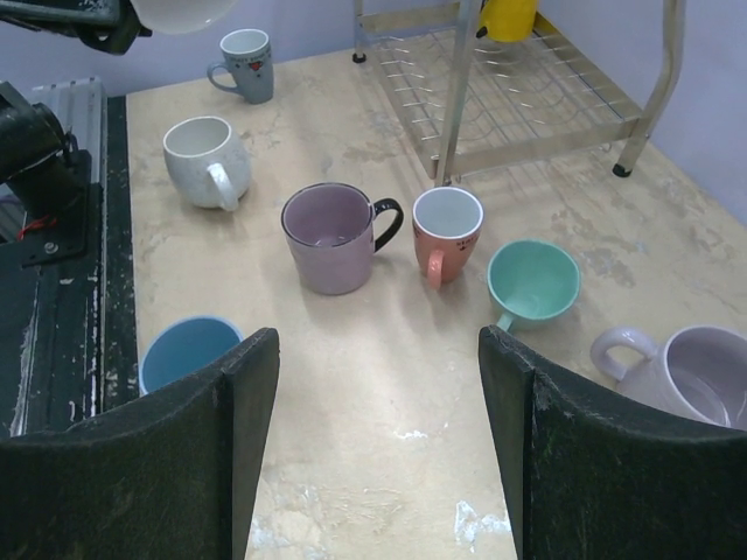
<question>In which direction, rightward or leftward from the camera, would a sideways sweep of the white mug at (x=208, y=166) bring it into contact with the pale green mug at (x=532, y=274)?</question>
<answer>Rightward.</answer>
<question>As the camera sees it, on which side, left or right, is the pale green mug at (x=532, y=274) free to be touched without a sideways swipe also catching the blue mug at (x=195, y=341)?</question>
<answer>Right.</answer>
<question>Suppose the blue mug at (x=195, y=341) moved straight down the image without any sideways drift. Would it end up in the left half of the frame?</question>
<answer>Yes.</answer>
